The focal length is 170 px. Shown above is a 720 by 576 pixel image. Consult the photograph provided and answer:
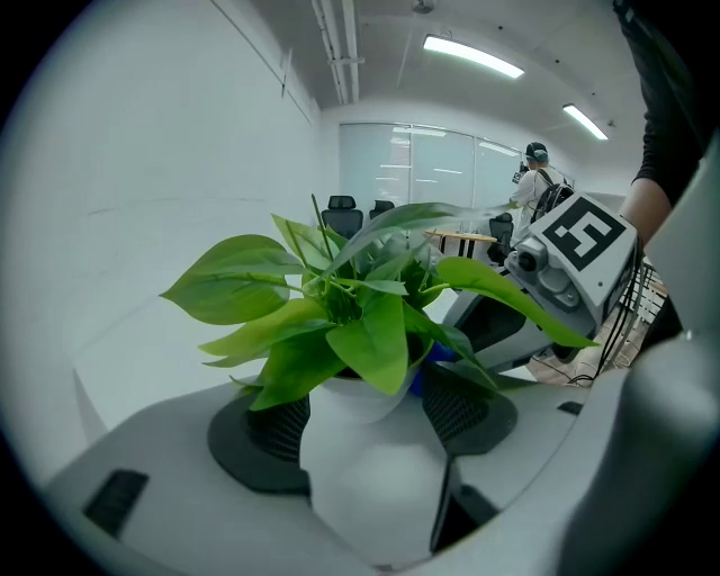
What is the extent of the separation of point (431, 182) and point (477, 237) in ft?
3.617

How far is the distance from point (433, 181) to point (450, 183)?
10.78 inches

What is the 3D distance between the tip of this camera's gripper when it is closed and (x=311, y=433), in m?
0.168

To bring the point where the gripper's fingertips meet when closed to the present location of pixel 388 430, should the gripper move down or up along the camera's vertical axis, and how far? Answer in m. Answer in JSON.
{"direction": "down", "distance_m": 0.127}

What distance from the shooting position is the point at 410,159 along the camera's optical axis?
6.627ft

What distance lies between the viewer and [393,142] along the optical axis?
192.0 centimetres

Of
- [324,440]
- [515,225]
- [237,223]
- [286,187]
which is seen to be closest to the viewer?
[324,440]

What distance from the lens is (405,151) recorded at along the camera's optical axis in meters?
1.972

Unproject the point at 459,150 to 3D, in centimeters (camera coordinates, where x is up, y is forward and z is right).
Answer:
(202.9, 191.2, 144.8)

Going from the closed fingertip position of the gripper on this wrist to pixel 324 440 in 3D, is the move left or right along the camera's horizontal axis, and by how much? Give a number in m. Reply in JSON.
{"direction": "left", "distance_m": 0.054}

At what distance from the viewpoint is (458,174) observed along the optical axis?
81.85 inches

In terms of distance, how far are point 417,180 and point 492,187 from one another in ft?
4.208

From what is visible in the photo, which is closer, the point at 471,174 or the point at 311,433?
the point at 311,433

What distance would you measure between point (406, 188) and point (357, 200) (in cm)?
73.7

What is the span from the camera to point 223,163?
1.850 feet

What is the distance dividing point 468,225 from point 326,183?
225.2 centimetres

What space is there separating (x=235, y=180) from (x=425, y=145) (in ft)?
8.107

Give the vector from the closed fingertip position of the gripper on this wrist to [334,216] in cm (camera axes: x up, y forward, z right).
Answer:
(84.5, 170.6, -30.8)

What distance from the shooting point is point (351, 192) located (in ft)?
7.308

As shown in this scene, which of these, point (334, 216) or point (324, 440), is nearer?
point (324, 440)

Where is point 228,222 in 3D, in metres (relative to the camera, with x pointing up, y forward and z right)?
(0.320, 0.686, -0.652)

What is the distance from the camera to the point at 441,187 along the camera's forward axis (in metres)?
2.178

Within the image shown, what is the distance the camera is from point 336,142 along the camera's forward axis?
190.1 cm

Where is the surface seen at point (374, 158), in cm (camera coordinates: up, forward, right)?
(178.2, 202.1, 17.2)

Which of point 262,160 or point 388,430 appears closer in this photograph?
point 388,430

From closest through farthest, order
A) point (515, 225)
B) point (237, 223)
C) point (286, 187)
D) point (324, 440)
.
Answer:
1. point (324, 440)
2. point (237, 223)
3. point (286, 187)
4. point (515, 225)

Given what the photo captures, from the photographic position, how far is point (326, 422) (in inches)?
7.44
